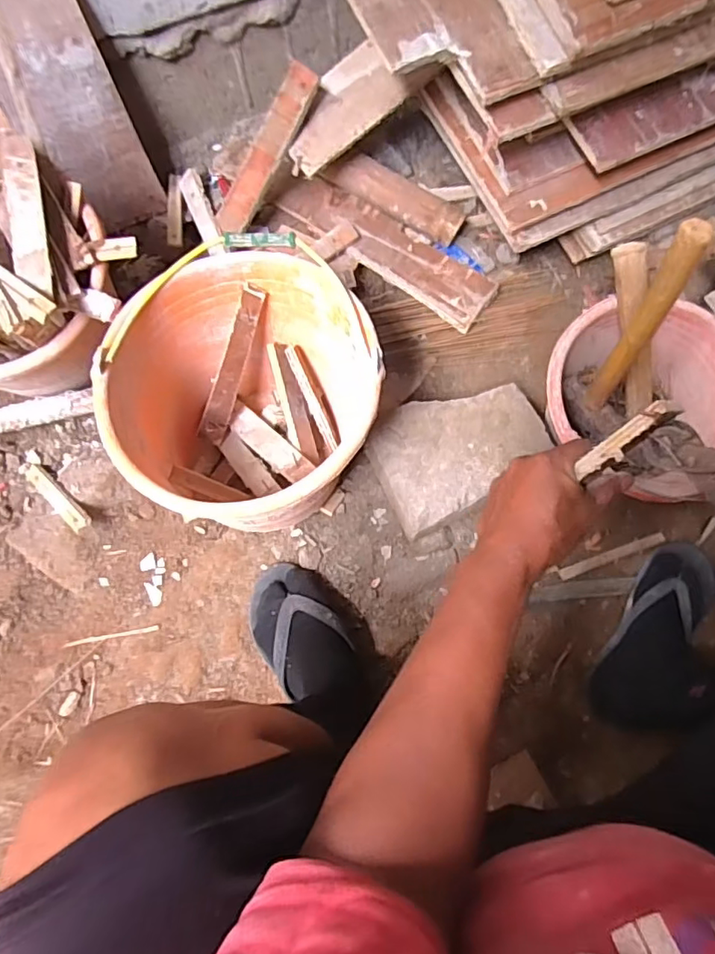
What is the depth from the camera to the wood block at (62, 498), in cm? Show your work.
Edge pixels: (25, 464), (86, 528)
Physical span parallel to the image plane: about 11.8 cm
Span in pixels = sqrt((86 - 25)^2 + (528 - 464)^2) = 88 px
Focal length: about 560 px
Depth = focal length * physical span / span in pixels = 560 * 11.8 / 88 = 75.1 cm
